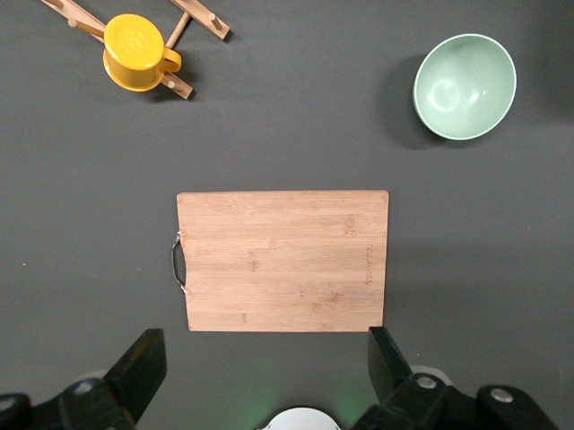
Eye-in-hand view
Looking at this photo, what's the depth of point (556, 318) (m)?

The depth is 0.585 meters.

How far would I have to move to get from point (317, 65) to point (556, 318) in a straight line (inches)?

Best guess: 22.7 inches.

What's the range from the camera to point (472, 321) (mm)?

Approximately 591 millimeters.

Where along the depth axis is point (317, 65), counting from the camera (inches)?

The depth is 20.1 inches.

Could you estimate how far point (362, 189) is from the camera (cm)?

Its depth is about 54.7 centimeters.

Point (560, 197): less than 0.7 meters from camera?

Yes

